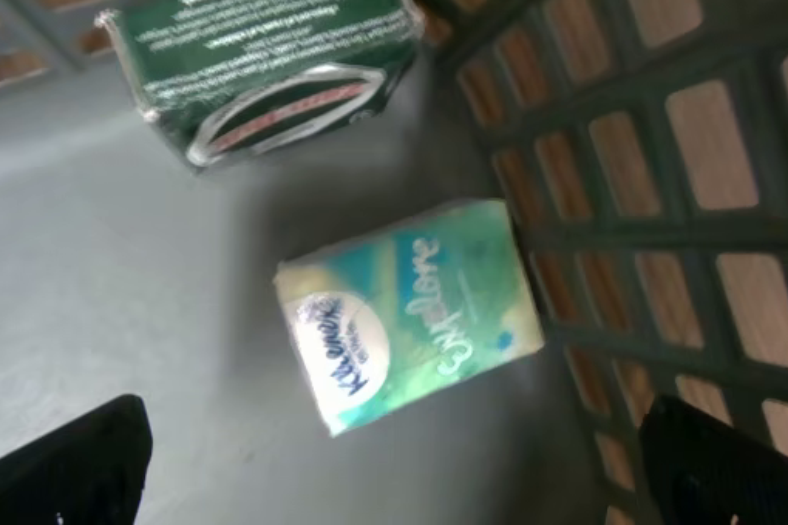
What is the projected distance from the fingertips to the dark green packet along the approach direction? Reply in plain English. About 4.1 cm, forward only.
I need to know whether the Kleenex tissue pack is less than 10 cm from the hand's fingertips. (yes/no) yes
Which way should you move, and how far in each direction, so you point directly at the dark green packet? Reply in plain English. Translate 2.5 cm to the left and 6.2 cm up.
